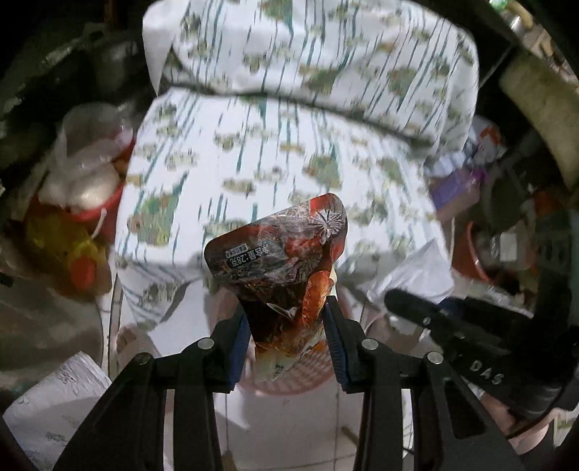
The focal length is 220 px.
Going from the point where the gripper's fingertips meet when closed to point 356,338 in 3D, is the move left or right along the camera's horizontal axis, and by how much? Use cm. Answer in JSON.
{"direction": "right", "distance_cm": 2.8}

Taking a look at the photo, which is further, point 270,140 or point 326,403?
point 326,403

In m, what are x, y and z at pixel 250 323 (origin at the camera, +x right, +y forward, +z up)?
(-0.018, 0.101, -0.038)

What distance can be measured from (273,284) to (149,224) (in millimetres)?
217

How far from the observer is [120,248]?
0.688 feet

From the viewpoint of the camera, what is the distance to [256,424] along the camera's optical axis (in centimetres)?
42.8

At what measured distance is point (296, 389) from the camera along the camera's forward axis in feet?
1.051

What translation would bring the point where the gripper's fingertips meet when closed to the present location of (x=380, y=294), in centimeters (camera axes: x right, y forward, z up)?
(7.2, 3.2, -0.4)

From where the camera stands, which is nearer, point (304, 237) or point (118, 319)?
point (304, 237)

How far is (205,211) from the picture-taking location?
0.258 meters

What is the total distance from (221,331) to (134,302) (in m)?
0.287

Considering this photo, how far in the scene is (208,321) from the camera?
501mm

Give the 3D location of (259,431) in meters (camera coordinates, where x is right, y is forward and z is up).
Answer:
(-0.077, 0.421, -0.483)

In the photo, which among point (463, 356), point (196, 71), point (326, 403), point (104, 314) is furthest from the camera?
point (326, 403)

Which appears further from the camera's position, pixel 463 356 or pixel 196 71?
pixel 196 71

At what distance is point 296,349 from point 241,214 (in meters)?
0.196

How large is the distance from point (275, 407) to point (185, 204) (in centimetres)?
52.1

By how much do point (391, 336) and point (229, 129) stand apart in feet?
1.958

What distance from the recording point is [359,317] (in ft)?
2.007

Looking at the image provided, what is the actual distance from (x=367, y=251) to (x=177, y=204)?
0.855 feet

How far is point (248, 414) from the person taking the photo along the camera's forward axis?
436mm

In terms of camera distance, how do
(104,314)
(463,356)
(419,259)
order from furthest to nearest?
(104,314)
(419,259)
(463,356)

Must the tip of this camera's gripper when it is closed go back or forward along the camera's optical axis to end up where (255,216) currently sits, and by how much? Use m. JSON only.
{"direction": "forward", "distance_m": 0.143}

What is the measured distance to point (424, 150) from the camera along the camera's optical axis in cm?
45.0

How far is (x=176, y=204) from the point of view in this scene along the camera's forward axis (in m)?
0.251

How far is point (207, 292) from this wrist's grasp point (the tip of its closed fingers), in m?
0.456

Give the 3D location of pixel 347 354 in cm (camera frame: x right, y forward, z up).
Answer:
(2.1, 7.3, -4.1)
